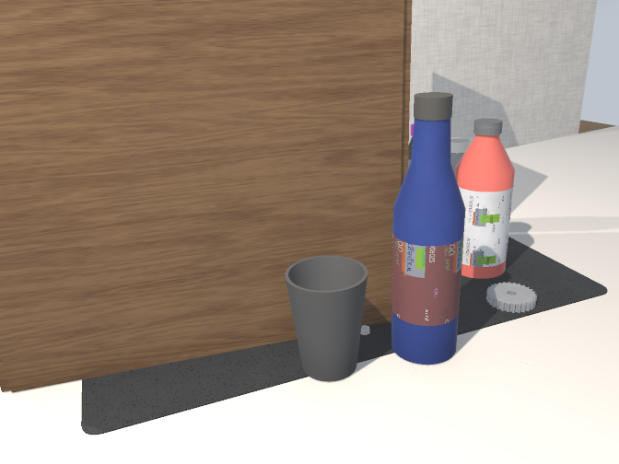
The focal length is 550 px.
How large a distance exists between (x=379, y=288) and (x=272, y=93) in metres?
0.22

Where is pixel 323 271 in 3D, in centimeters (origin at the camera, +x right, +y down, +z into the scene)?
(1.3, 3.5, 48.9)

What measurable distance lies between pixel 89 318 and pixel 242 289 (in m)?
0.13

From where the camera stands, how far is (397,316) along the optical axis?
0.48 metres

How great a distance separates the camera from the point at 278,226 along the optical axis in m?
0.48

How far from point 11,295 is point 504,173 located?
48.5 centimetres

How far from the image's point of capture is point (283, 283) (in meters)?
0.51

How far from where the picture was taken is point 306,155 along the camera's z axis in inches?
18.42

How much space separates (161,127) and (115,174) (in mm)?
52

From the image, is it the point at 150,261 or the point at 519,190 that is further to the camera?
the point at 519,190

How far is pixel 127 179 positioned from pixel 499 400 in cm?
34.7

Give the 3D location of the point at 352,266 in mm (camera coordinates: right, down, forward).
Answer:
(38, 30, 477)

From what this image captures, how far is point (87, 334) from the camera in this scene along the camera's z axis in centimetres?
47.6

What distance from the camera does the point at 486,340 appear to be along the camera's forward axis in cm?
51.6

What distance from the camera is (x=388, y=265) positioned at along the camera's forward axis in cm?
52.9

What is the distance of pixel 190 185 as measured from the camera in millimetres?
452

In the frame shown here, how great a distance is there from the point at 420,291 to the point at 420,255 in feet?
0.11

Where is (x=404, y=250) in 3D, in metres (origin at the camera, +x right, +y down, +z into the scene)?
(0.080, 0.016, 0.453)

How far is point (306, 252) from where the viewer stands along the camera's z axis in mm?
501
